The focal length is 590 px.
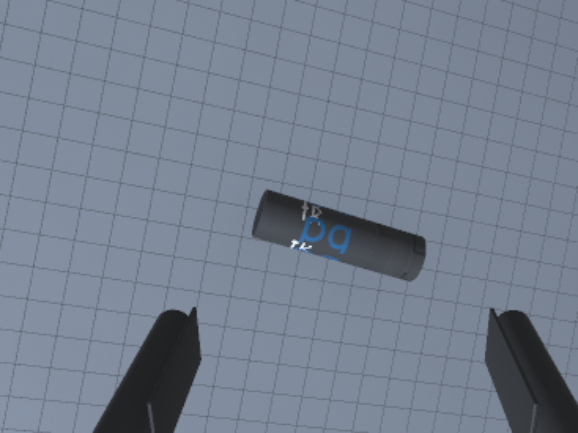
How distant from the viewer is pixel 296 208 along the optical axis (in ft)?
0.55

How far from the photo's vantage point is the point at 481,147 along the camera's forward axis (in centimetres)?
18.8

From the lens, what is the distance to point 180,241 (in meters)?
0.17

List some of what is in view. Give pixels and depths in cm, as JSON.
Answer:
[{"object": "battery", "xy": [339, 236], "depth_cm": 16.7}]

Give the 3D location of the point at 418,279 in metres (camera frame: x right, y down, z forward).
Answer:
(0.041, 0.020, 0.186)

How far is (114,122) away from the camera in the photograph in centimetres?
17.1

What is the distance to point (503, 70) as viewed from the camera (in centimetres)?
18.9

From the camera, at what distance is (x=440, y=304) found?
188mm

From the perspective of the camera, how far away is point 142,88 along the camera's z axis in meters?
0.17

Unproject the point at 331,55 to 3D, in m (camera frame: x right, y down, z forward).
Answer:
(0.013, -0.049, 0.180)

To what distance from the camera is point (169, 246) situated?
17.4 centimetres
